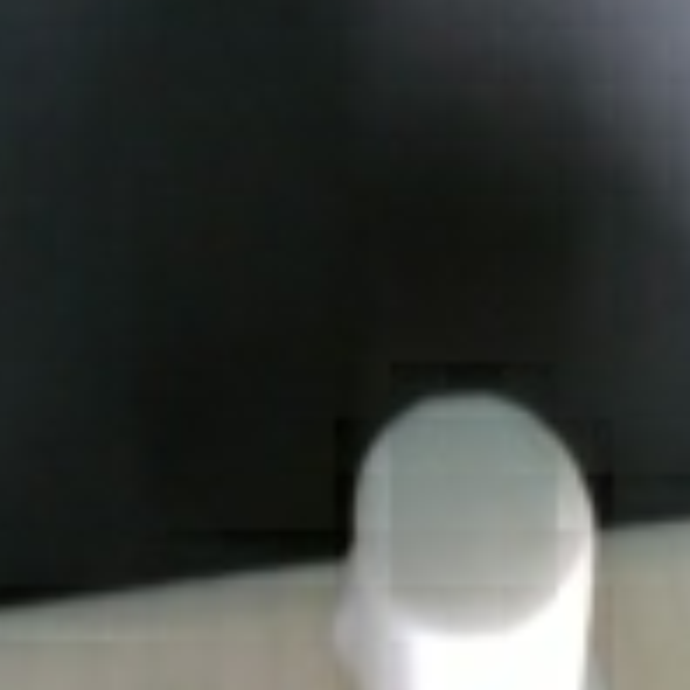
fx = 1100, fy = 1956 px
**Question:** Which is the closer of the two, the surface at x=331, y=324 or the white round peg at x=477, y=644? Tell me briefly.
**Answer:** The white round peg at x=477, y=644, it seems.

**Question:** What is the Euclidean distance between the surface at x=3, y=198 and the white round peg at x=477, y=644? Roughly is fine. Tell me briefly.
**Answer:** roughly 57 millimetres

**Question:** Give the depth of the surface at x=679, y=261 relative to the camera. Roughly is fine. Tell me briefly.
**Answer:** The depth is 122 millimetres.

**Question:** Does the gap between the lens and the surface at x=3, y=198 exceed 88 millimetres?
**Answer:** Yes.

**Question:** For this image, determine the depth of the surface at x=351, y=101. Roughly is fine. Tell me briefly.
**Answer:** I'd estimate 113 millimetres.

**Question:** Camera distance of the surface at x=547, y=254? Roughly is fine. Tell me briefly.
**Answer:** 120 millimetres.

